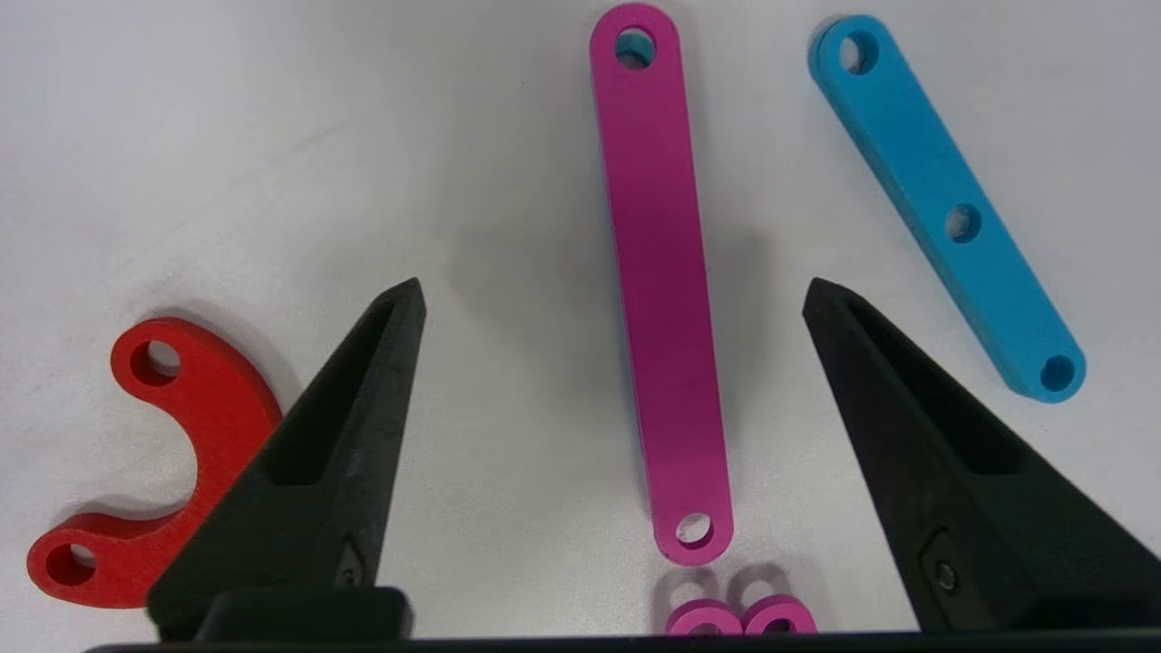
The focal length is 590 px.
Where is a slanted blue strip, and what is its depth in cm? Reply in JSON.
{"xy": [947, 203], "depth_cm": 14.7}
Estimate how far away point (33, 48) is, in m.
0.125
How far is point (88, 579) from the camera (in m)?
0.133
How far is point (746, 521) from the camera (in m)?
0.156
